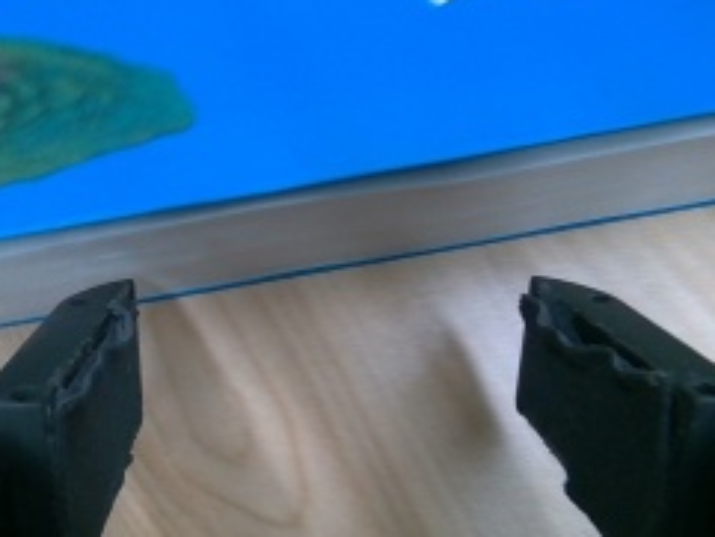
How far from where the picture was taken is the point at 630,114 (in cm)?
9.3

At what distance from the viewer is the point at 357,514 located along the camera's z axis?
0.359ft

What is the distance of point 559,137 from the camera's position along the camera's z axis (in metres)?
0.09

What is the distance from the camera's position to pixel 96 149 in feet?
0.26

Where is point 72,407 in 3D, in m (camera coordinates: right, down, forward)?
(-0.029, 0.014, 0.063)

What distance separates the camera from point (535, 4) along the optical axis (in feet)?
0.32

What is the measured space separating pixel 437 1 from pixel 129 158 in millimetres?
49

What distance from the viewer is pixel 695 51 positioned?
9.9 centimetres

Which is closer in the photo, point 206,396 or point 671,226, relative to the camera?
point 206,396

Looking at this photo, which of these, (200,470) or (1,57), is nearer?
(1,57)

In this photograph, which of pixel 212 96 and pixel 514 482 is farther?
pixel 514 482

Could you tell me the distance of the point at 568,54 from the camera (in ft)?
0.31

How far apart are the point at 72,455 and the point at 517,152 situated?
0.07m

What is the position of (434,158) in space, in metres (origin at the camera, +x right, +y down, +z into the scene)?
(0.010, -0.014, 0.087)

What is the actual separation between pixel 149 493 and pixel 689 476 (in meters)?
0.08

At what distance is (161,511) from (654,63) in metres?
0.10

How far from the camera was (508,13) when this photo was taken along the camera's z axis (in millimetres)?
96

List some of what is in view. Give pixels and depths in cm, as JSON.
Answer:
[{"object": "book", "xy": [390, 223], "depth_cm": 10.4}]
